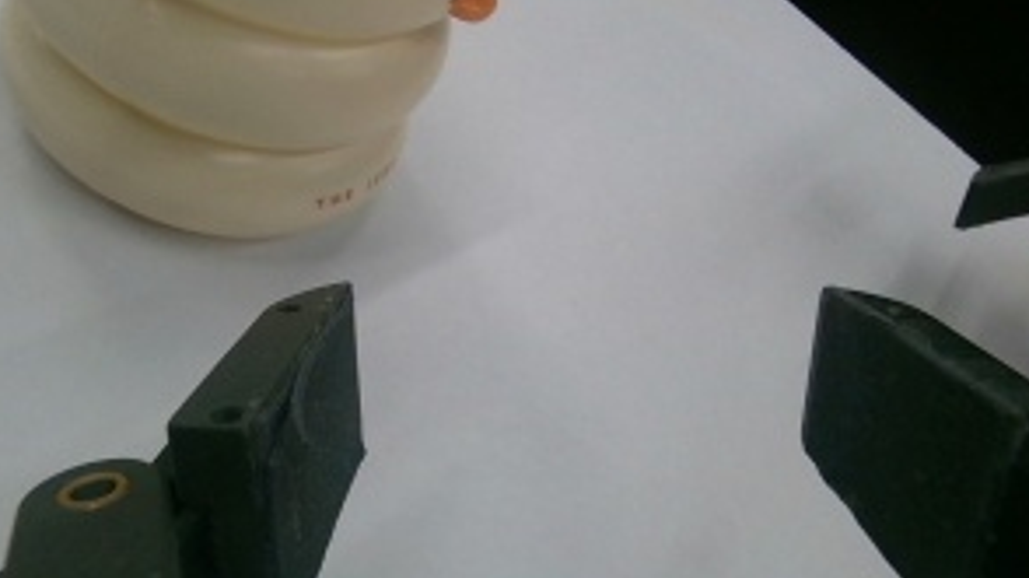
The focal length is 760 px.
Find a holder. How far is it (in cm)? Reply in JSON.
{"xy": [229, 57], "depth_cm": 15.1}
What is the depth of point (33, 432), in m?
0.153
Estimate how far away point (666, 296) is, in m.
0.271
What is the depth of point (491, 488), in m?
0.194
